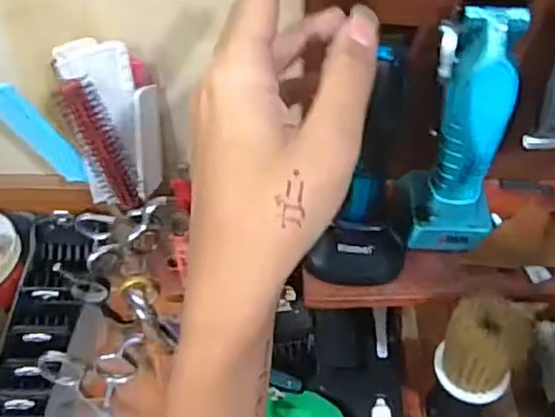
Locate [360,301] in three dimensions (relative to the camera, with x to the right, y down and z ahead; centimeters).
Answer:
(6.3, 7.0, 47.2)

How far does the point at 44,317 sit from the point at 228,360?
34.5cm

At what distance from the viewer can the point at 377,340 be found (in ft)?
1.803

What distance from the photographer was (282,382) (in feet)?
1.663

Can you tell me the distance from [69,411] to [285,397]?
17.1cm

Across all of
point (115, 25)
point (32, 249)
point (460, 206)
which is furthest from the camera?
point (32, 249)

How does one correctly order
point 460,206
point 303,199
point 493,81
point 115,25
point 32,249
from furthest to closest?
1. point 32,249
2. point 460,206
3. point 115,25
4. point 493,81
5. point 303,199

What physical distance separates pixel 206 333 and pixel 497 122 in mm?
272

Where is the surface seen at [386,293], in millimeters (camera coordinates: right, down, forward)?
(83, 65, 473)

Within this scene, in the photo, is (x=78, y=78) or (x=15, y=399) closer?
(x=78, y=78)

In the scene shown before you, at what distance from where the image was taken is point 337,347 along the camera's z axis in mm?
547

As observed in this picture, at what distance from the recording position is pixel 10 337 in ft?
1.690

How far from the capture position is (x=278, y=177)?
0.235 metres

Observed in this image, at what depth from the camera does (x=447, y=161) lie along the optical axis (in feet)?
1.466

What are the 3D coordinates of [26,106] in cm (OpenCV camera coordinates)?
(-17.2, -7.0, 45.8)

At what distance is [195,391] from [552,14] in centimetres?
34.2

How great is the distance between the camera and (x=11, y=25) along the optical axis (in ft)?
1.474

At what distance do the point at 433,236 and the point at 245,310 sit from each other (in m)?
0.278

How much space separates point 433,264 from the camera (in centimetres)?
48.4

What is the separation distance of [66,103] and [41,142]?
3.02 inches

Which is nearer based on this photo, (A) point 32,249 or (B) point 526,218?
(B) point 526,218

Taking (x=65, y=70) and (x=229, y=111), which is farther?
(x=65, y=70)

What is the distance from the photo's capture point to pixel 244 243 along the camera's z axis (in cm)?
23.7
